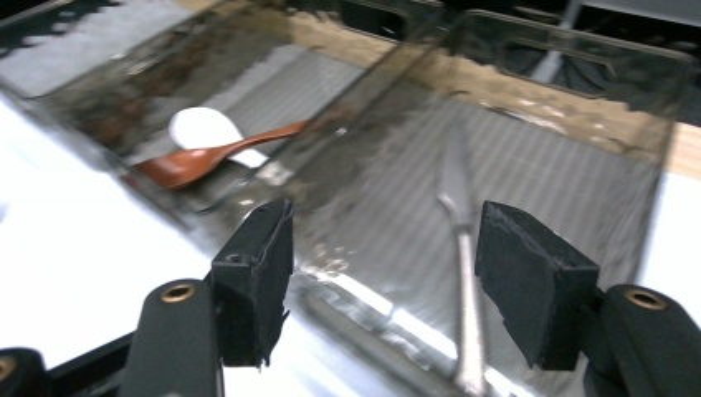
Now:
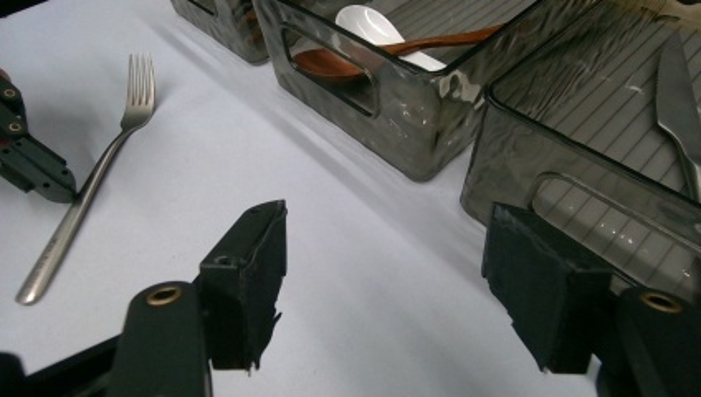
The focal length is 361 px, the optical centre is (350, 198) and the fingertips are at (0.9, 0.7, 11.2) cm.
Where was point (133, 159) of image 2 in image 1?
out of view
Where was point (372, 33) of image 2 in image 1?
[208, 135]
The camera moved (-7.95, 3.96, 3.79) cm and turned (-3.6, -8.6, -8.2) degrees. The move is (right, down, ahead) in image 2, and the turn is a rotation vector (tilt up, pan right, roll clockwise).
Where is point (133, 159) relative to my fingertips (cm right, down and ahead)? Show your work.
Same point in image 1: out of view, so can't triangulate
Depth ≈ 25.1 cm
Right of the camera ≈ -15.3 cm
Down from the camera ≈ -2.7 cm
Offset = (right, down, depth) - fingertips = (-15.3, -2.7, 25.1) - (0.9, 0.7, 11.2) = (-16.2, -3.4, 13.9) cm
Would the fingertips close on that exact spot? no
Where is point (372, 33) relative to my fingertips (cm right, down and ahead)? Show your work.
Same point in image 1: (208, 135)
Lens distortion: small
With the camera's turn undone = (208, 135) rotated by (3.6, 8.6, 8.2) degrees = (277, 99)
Disparity in x = 277 - 372 = -95 px
Pixels from centre = 277 - 350 = -73 px
Depth = (focal length * move right - pixels from centre * move ahead) / disparity = (361 * (-7.95) - (-73) * 3.79) / (-95) = (-2869.95 - (-276.67)) / (-95) = -2593.28 / (-95) = 27.3 cm
Right of the camera = (x - centre x) * depth / focal length = (372 - 350) * 27.3 / 361 = 1.7 cm
Down from the camera = (y - centre y) * depth / focal length = (33 - 198) * 27.3 / 361 = -12.5 cm
Offset = (right, down, depth) - fingertips = (1.7, -12.5, 27.3) - (0.9, 0.7, 11.2) = (0.8, -13.2, 16.1) cm
Would the fingertips close on that exact spot? no
